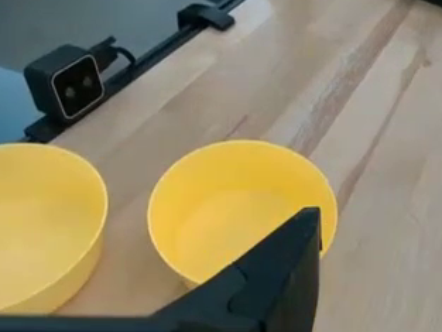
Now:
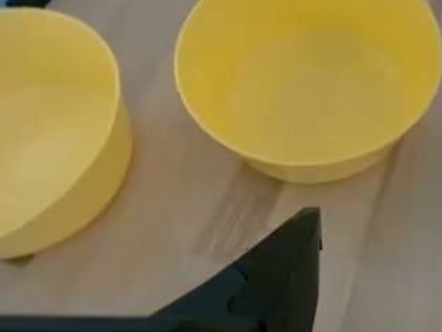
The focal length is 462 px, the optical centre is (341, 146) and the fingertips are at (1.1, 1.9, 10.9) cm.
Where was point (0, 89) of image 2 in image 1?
[7, 198]
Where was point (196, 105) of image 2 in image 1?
[158, 235]
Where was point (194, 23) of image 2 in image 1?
[170, 177]
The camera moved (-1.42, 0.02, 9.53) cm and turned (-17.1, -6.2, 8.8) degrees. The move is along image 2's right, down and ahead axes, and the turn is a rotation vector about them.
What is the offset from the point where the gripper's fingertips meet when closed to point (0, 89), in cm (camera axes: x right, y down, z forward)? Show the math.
In image 1: (7, 198)
Lens distortion: small
Corrected for the turn = (7, 198) rotated by (17.1, 6.2, -8.8) degrees = (80, 104)
Parallax in x = 80 - 0 = 80 px
Pixels from centre = 80 - 341 = -261 px
Depth = (focal length * move right - pixels from centre * move ahead) / parallax = (462 * (-1.42) - (-261) * 9.53) / 80 = (-656.04 - (-2487.33)) / 80 = 1831.29 / 80 = 22.9 cm
Right of the camera: about -17.1 cm
Down from the camera: about -2.9 cm
From the fingertips = (right, down, depth) - fingertips = (-17.1, -2.9, 22.9) - (1.1, 1.9, 10.9) = (-18.2, -4.8, 12.0) cm
Is that point where the fingertips would close? no
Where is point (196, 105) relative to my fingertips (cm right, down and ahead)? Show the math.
In image 1: (158, 235)
Lens distortion: small, but the point shifts too little to triangulate reliably
Estimated depth: about 20.0 cm
Right of the camera = (x - centre x) * depth / focal length = (196 - 341) * 20.0 / 462 = -6.3 cm
Down from the camera = (y - centre y) * depth / focal length = (105 - 146) * 20.0 / 462 = -1.8 cm
From the fingertips = (right, down, depth) - fingertips = (-6.3, -1.8, 20.0) - (1.1, 1.9, 10.9) = (-7.4, -3.7, 9.1) cm
Is that point where the fingertips would close? no
